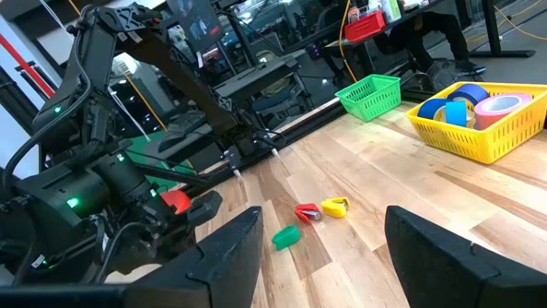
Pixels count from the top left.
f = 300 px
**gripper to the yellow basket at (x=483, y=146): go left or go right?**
Right, as far as I can tell.

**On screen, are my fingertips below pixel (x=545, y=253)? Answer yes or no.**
No.

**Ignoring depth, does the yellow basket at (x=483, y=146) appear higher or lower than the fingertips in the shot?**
In the shot, the yellow basket at (x=483, y=146) appears higher than the fingertips.

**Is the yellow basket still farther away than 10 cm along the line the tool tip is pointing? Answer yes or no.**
Yes

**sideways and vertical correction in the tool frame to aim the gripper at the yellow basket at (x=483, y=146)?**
Move the gripper 20.5 cm to the right and 4.5 cm down.

